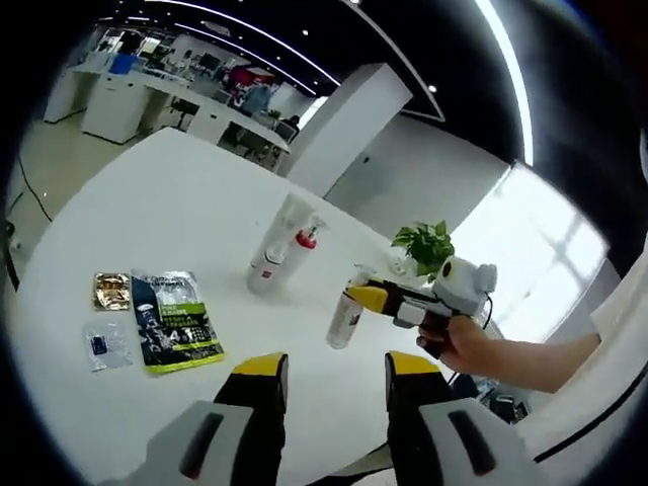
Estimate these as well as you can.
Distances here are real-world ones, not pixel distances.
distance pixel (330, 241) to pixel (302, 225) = 473 mm
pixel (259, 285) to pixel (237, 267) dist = 64 mm
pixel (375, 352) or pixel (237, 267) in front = pixel (237, 267)
